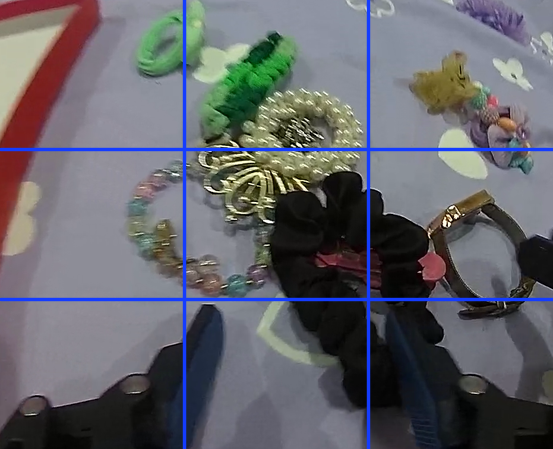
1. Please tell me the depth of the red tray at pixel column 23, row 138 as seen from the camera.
about 14.2 centimetres
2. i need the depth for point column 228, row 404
about 11.5 centimetres
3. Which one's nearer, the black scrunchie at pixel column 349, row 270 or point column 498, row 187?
the black scrunchie at pixel column 349, row 270
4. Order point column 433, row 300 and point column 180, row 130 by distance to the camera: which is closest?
point column 433, row 300
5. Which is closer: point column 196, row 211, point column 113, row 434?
point column 113, row 434
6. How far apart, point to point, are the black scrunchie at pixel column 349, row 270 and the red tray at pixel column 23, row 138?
about 16.1 centimetres
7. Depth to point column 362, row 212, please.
about 13.1 centimetres
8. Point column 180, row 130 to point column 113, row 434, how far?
about 14.4 centimetres
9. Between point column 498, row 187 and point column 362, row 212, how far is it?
about 12.2 centimetres
